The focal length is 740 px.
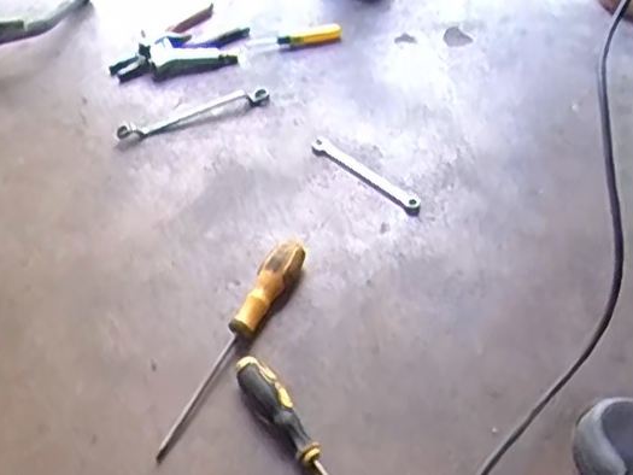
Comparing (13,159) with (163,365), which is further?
(13,159)

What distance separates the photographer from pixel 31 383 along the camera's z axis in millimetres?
691

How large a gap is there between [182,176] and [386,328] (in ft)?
1.056

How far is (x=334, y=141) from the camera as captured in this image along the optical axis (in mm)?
918

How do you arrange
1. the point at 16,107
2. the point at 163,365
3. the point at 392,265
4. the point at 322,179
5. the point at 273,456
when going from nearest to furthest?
the point at 273,456 < the point at 163,365 < the point at 392,265 < the point at 322,179 < the point at 16,107

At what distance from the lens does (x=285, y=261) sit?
0.739m

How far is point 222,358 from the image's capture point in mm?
693

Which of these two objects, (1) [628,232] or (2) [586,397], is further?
(1) [628,232]

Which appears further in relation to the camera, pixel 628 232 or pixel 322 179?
pixel 322 179

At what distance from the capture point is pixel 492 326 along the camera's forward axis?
2.329 feet

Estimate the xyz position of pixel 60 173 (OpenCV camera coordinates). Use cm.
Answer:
(-30.8, -7.8, 88.9)

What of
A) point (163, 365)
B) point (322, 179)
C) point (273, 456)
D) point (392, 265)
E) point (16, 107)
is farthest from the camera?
point (16, 107)

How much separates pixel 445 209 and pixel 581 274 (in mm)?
166

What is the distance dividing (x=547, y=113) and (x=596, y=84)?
0.097m

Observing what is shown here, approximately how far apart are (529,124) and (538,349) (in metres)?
0.331

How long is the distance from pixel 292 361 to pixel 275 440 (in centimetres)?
8.4

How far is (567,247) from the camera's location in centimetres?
75.2

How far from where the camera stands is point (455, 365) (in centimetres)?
68.9

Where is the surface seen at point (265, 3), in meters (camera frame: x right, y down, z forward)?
(-0.080, -0.372, 1.166)

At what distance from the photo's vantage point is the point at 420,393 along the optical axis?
0.671 metres

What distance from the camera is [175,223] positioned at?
81.9 centimetres

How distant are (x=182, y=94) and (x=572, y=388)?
0.630 m

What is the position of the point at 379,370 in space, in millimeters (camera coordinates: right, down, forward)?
(58, 124, 682)
